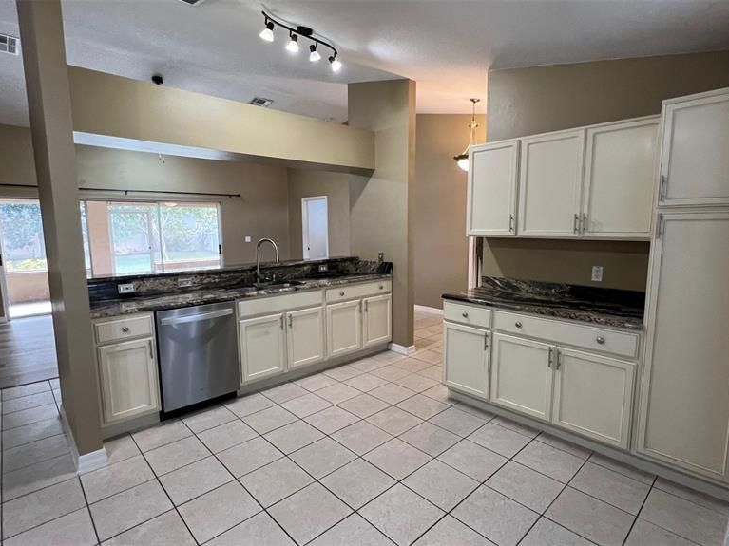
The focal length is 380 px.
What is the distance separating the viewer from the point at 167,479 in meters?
2.16

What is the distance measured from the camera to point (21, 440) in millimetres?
2588

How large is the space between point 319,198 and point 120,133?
5.37 meters

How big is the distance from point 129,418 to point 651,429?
3.25 metres

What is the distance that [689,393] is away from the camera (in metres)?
1.99

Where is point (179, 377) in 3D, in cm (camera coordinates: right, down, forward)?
(-138, 77, 280)

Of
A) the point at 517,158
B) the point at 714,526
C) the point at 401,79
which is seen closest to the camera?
the point at 714,526

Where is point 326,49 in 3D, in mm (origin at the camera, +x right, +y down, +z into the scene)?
(-334, -1938, 3275)

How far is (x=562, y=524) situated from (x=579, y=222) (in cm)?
176

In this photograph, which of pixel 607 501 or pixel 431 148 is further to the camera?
pixel 431 148

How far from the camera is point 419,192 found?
19.2ft

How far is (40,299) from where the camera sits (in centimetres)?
764

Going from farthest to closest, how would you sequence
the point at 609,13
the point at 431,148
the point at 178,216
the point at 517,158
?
the point at 178,216 → the point at 431,148 → the point at 517,158 → the point at 609,13

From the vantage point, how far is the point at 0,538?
174cm

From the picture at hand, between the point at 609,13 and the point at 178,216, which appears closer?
the point at 609,13

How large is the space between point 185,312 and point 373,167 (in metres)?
2.57

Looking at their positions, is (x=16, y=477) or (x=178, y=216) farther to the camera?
(x=178, y=216)

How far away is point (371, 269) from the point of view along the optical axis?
14.4ft

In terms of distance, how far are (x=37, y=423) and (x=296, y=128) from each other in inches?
127

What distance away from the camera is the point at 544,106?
2.98 metres

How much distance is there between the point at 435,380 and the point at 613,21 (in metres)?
2.90

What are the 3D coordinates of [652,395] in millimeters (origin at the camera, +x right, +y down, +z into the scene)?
(1591, 677, 2100)

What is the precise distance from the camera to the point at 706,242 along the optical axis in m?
1.88
